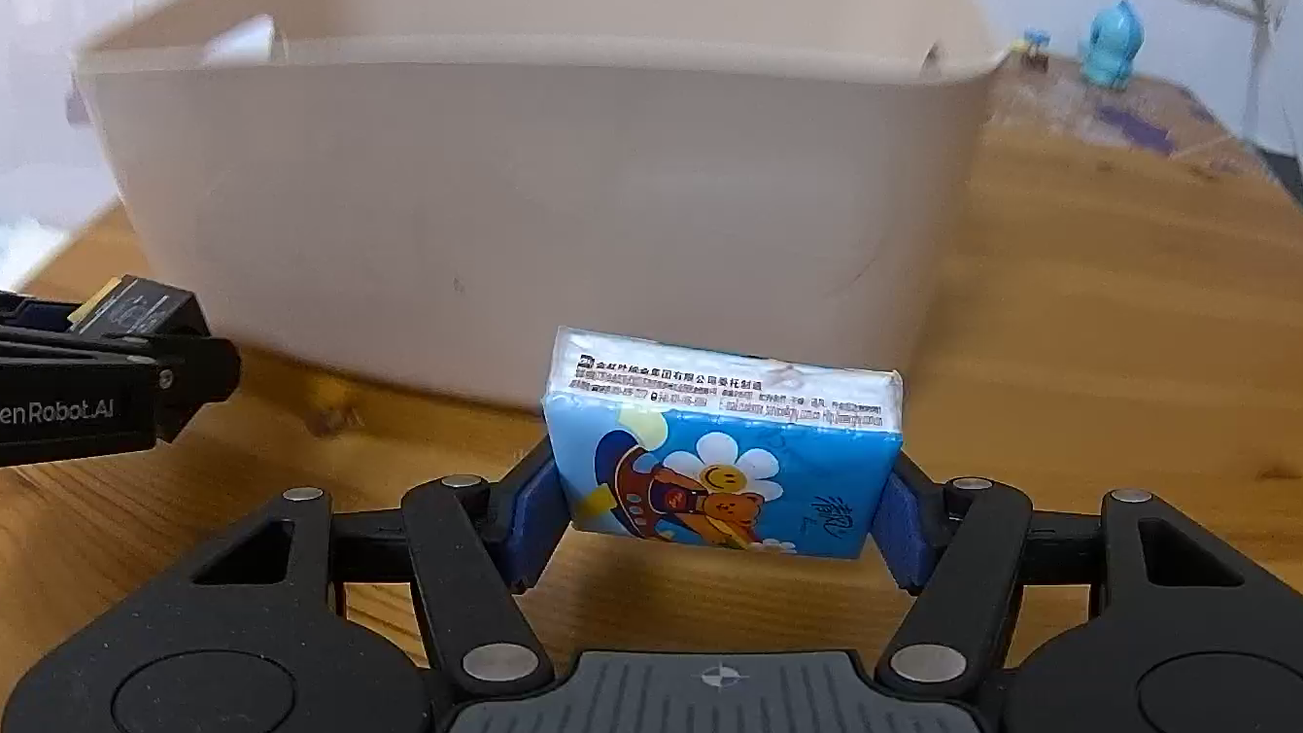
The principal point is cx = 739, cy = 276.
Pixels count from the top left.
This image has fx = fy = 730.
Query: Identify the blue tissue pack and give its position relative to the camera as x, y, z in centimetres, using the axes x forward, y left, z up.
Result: (11.0, 0.6, -2.4)
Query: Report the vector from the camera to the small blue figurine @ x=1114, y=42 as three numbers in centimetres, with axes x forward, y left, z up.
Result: (49.3, -31.0, 19.6)
